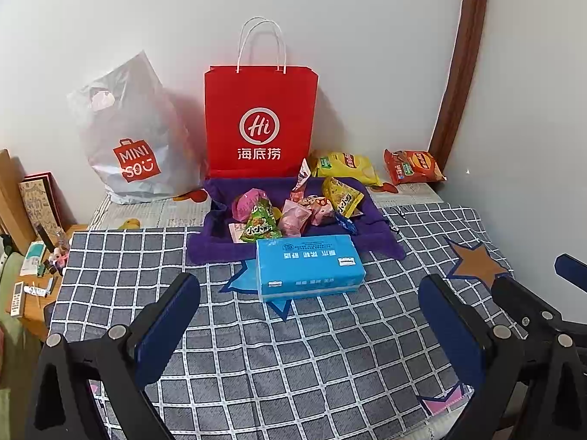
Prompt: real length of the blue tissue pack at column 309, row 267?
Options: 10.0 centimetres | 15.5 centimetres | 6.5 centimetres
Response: 15.5 centimetres

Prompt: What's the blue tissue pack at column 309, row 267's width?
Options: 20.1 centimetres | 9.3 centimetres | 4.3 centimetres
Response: 9.3 centimetres

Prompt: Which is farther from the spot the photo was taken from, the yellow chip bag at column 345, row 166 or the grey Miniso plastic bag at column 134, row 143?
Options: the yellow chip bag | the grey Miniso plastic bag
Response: the yellow chip bag

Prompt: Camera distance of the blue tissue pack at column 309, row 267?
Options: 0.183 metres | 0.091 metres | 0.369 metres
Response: 0.369 metres

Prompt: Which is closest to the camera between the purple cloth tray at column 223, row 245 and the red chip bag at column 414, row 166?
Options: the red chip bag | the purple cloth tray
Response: the purple cloth tray

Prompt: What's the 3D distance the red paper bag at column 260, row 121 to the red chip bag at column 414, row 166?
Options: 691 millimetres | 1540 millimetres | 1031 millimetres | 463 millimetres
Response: 463 millimetres

